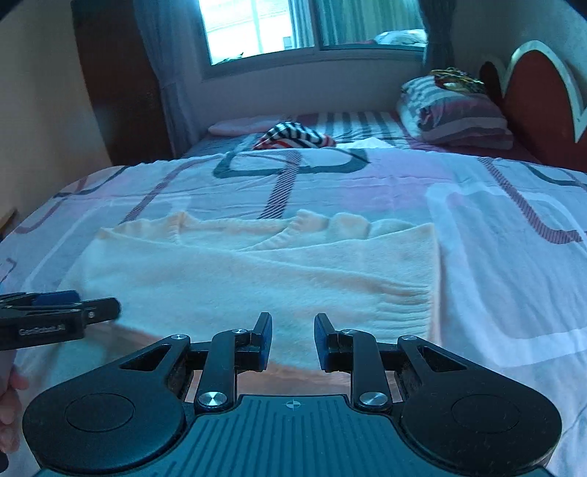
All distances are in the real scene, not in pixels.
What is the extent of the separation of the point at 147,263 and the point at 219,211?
4.54 inches

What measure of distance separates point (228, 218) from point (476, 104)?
127.4cm

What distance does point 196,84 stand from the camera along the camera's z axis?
1.688 m

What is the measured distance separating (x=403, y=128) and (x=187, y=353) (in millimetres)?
1550

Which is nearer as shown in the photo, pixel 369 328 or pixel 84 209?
pixel 369 328

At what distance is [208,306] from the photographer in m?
0.212

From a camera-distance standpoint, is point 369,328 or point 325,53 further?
point 325,53

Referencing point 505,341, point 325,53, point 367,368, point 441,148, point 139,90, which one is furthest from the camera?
point 139,90

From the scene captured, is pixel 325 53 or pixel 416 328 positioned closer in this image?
pixel 416 328

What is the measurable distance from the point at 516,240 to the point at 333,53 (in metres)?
1.816

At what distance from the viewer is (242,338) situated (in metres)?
0.094

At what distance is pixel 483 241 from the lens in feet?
0.750

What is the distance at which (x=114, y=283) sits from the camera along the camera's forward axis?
0.810 feet

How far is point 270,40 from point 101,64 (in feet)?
4.951

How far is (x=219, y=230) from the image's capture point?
0.971ft

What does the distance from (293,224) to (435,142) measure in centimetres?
115.2

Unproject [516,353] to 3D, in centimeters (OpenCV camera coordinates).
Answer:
(16.0, 7.2, 13.9)

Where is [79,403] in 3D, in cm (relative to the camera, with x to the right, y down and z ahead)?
(-5.1, 3.6, 4.3)

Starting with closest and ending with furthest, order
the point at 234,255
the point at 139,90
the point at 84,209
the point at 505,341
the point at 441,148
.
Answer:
the point at 505,341
the point at 234,255
the point at 84,209
the point at 441,148
the point at 139,90

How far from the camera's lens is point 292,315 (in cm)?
19.7

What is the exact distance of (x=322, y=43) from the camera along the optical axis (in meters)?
1.471

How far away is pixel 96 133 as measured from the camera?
1.974 metres

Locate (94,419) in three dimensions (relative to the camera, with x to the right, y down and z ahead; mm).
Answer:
(-43, 36, 40)
